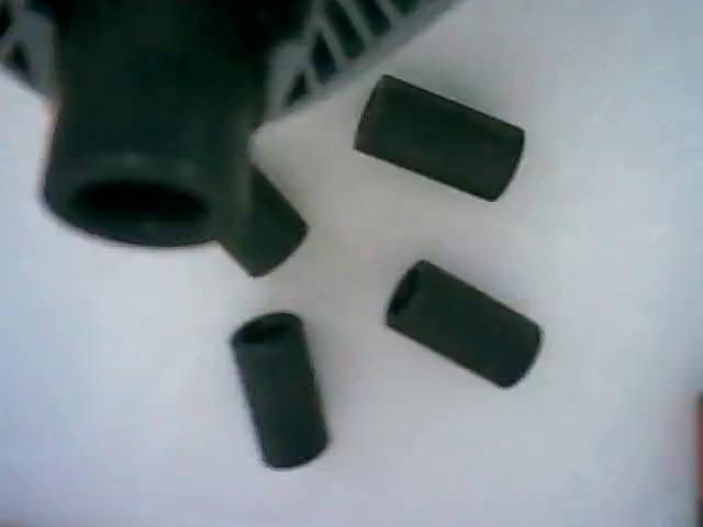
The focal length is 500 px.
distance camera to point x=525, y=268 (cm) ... 25.8
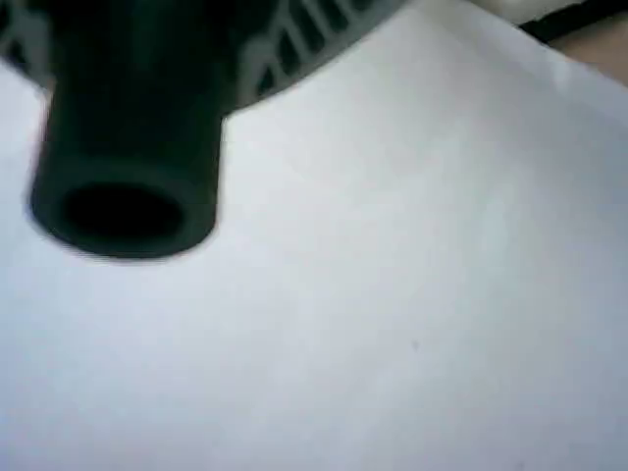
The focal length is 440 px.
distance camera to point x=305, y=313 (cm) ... 23.5
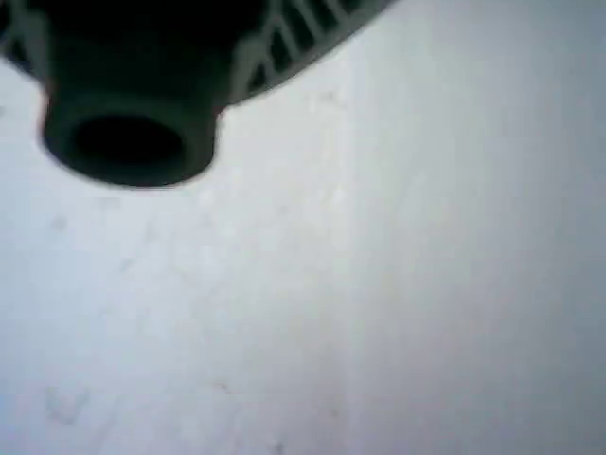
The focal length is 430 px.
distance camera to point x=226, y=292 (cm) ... 25.4
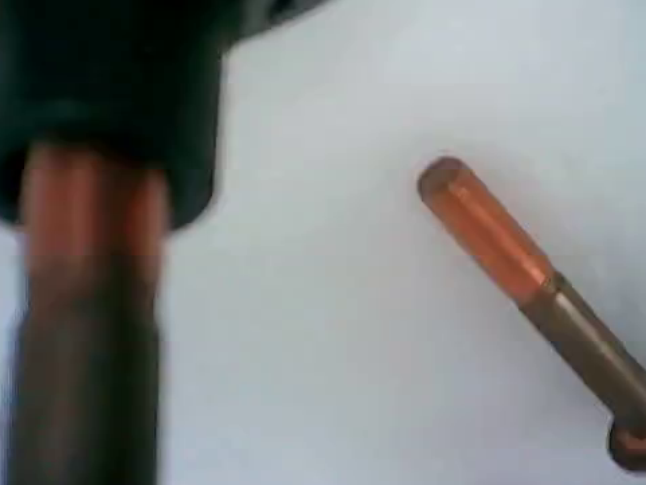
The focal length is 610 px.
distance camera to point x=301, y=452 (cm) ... 19.8
